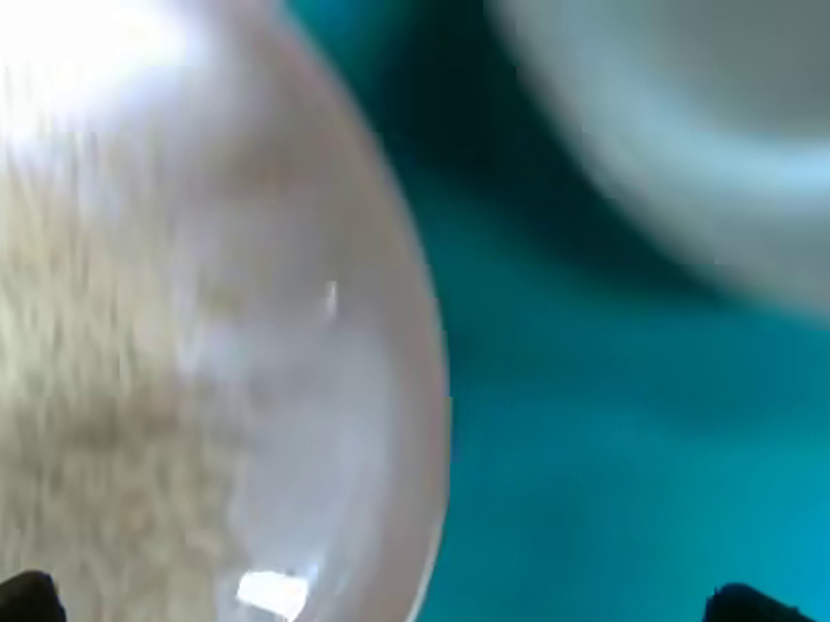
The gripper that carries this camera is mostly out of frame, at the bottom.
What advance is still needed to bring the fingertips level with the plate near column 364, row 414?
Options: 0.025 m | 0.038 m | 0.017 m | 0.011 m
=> 0.038 m
